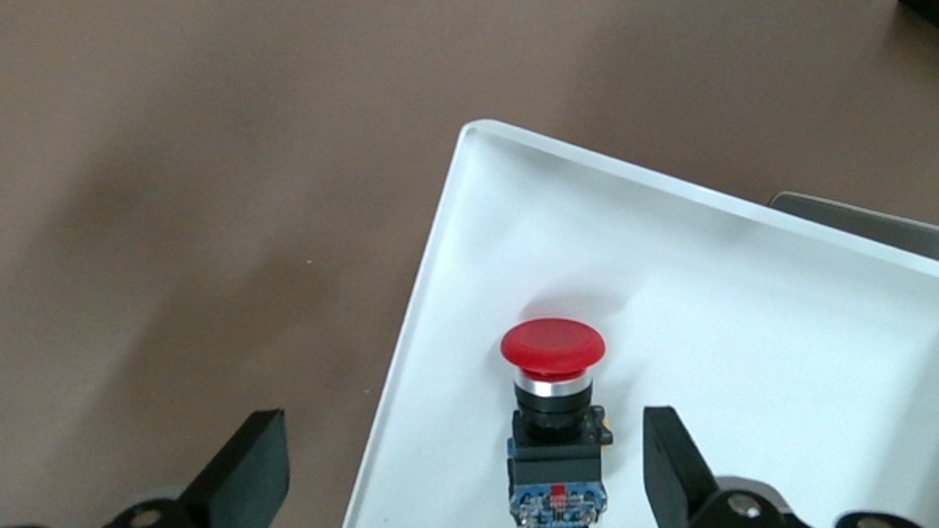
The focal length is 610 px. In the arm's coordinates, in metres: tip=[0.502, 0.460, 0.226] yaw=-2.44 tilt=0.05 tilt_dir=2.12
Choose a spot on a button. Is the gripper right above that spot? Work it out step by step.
Button: at (554, 423)
Where the gripper would land: (476, 316)
Error right in the image ≈ 0.028 m
Error up in the image ≈ -0.033 m
Image right, in the arm's axes = (cos(yaw), sin(yaw)) = (cos(-2.44), sin(-2.44)) = (-0.764, -0.645)
Image up, in the arm's axes = (-sin(yaw), cos(yaw)) = (0.645, -0.764)
Move = error right × image right + error up × image up = 0.028 × (-0.764, -0.645) + (-0.033) × (0.645, -0.764) = (-0.043, 0.007) m
New position = tip + move = (0.502, 0.460) + (-0.043, 0.007) = (0.459, 0.467) m
Distance to move = √((-0.043)² + 0.007²) = 0.044 m
Lined up (within 0.02 m)? 0.044 ≥ 0.02, so no
